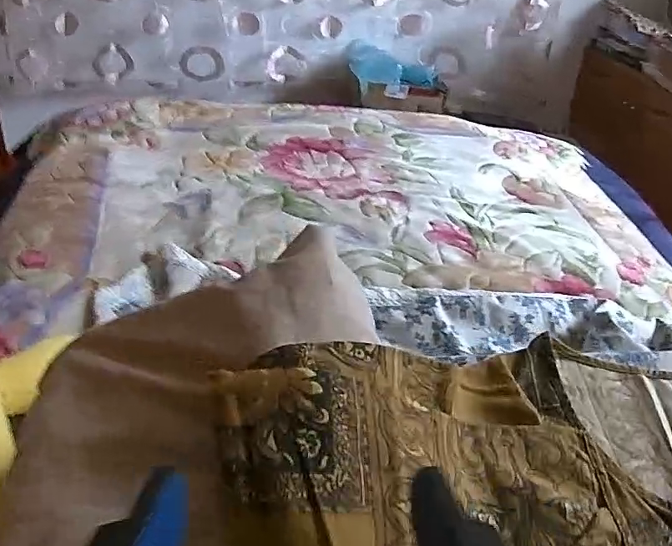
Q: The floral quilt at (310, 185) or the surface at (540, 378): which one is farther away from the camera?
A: floral quilt at (310, 185)
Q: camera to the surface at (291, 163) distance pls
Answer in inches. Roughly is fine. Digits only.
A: 39
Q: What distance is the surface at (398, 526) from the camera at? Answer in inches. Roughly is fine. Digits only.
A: 5
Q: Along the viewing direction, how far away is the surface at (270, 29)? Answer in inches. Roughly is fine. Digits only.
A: 66
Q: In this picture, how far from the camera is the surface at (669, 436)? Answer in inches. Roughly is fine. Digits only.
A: 9
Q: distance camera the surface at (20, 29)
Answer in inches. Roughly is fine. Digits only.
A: 57
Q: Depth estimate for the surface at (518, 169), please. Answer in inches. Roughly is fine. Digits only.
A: 45
